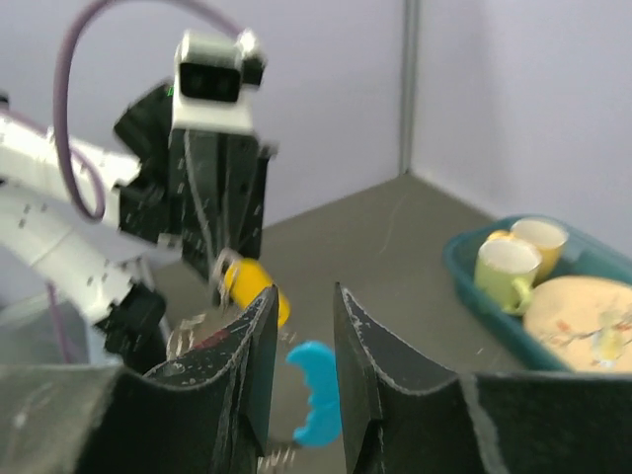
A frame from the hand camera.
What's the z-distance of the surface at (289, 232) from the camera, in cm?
87.8 cm

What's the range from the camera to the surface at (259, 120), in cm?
83.0 cm

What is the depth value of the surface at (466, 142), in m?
0.892 m

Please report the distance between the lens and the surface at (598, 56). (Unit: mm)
605 mm

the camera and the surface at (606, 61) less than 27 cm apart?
no

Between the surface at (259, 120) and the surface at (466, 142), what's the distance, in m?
0.476 m

